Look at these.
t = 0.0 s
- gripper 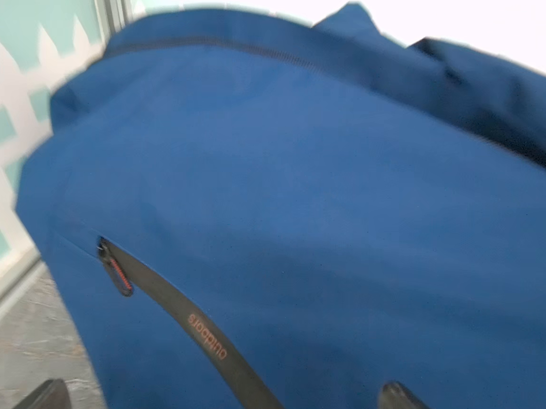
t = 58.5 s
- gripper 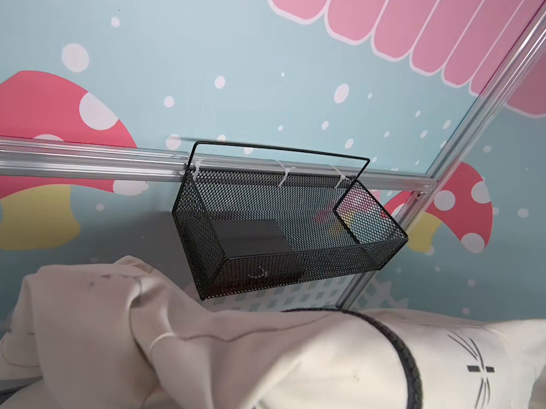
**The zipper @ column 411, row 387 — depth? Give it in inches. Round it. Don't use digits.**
five inches

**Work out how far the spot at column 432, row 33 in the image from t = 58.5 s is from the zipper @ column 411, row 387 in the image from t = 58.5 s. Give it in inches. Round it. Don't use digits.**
twenty-five inches

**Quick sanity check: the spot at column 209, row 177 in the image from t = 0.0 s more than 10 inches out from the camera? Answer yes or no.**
no

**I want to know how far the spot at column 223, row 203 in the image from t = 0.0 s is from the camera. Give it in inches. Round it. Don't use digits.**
six inches

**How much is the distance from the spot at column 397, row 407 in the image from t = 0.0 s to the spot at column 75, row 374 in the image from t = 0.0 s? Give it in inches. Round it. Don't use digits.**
eight inches

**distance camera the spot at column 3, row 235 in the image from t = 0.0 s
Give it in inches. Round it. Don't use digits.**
eleven inches

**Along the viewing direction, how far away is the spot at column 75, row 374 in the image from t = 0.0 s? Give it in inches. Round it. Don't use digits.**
seven inches

